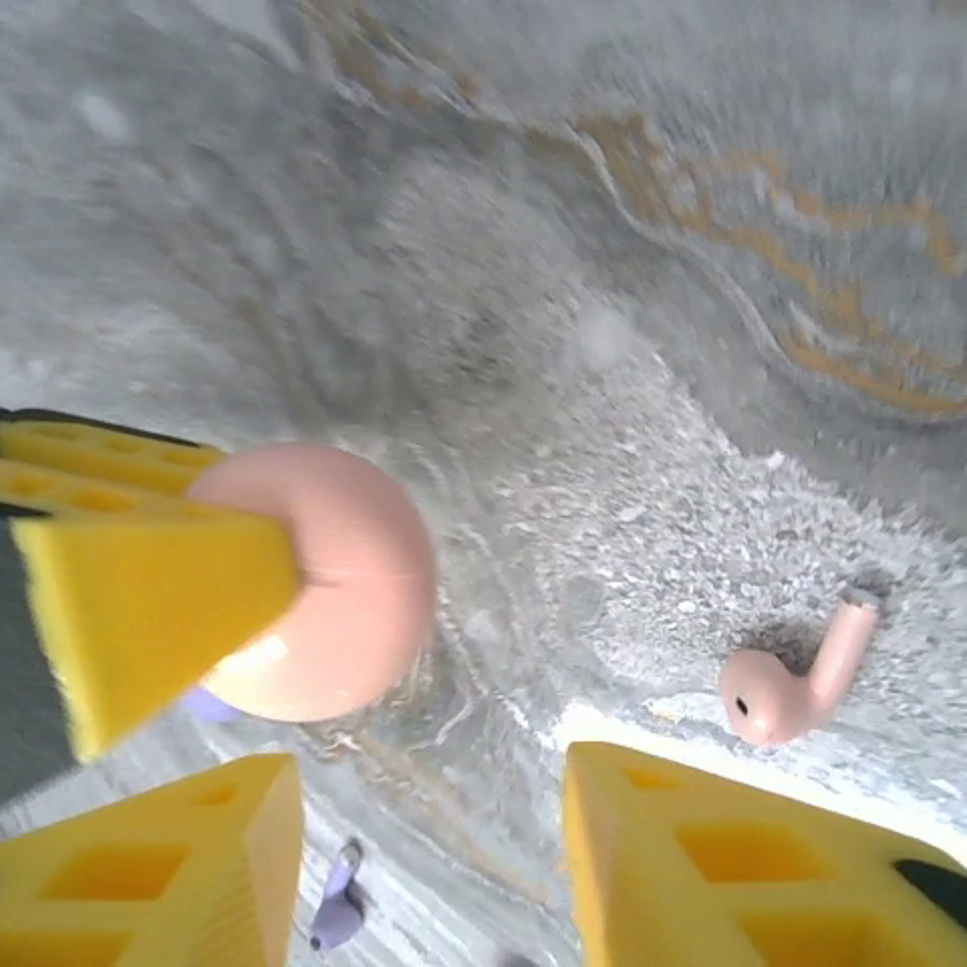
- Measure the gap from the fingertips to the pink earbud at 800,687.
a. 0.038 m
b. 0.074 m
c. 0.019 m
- b
